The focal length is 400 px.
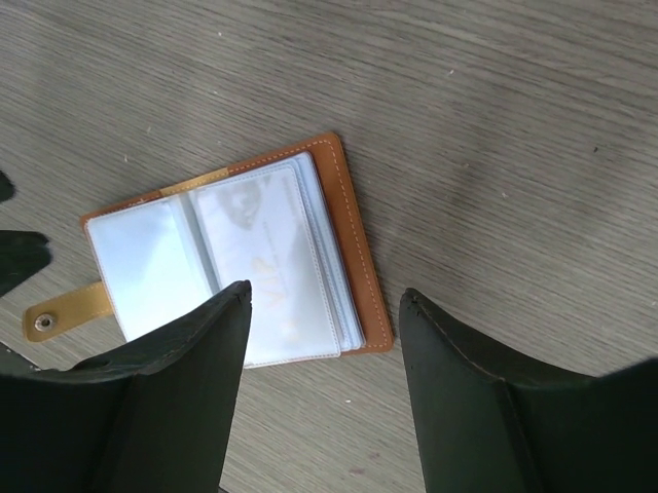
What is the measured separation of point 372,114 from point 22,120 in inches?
8.31

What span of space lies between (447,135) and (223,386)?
125 millimetres

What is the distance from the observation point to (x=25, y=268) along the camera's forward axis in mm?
140

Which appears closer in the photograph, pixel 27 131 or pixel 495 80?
pixel 495 80

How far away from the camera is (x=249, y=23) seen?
179 mm

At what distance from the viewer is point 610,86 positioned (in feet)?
0.466

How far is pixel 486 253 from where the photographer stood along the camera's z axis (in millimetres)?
169

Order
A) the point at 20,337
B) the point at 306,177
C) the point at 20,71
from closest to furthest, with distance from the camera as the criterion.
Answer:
the point at 306,177 < the point at 20,71 < the point at 20,337

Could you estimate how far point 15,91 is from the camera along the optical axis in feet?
0.761

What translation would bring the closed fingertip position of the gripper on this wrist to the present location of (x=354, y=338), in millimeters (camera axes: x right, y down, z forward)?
(14, 25, 40)

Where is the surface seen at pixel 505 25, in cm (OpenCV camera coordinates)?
(6.5, -8.2, 14.8)

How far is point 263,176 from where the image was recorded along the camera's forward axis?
0.602ft

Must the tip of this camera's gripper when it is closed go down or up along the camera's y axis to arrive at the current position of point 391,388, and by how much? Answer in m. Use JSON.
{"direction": "down", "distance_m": 0.052}

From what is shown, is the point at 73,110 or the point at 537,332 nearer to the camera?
the point at 537,332

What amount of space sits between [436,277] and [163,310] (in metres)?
0.146

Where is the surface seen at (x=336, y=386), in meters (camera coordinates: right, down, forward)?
(0.003, 0.073, 0.208)

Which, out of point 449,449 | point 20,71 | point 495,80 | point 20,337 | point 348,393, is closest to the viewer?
point 449,449

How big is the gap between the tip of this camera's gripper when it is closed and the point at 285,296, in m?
0.050

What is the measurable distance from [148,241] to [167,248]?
11mm

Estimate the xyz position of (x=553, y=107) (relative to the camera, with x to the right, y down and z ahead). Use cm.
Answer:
(8.3, -5.2, 14.9)

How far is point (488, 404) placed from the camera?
0.065 meters

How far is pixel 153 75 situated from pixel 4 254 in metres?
0.113

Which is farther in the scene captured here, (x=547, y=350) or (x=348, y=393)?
(x=348, y=393)

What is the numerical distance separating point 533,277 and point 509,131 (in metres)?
0.060

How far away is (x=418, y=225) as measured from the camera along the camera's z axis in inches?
6.89

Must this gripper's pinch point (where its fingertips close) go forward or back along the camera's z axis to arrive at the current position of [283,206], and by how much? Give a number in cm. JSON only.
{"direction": "forward", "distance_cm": 3.4}

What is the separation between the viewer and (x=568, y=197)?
0.154 m
